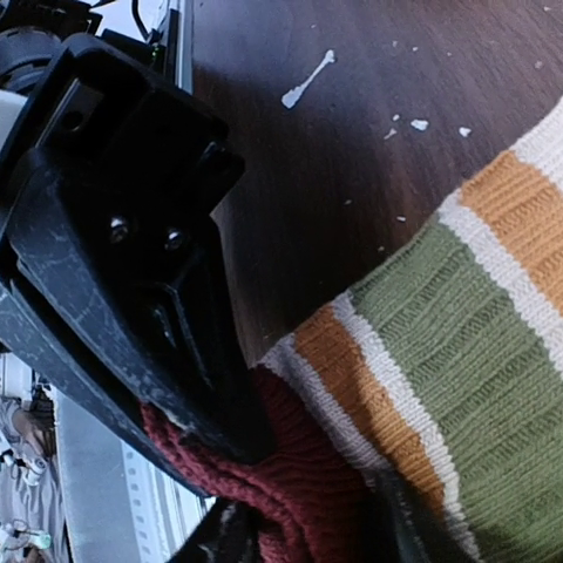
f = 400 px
Is it wrong to say that the striped sock at (501,364) sits right of the white scrap at (290,99) from the camera's point of view?
No.

Sorting items by how far they are from the camera, farthest first, does the striped sock at (501,364) come after the white scrap at (290,99)?
Yes.

If the striped sock at (501,364) were pulled directly toward the white scrap at (290,99), would it move to the left or right in the image?
Left.

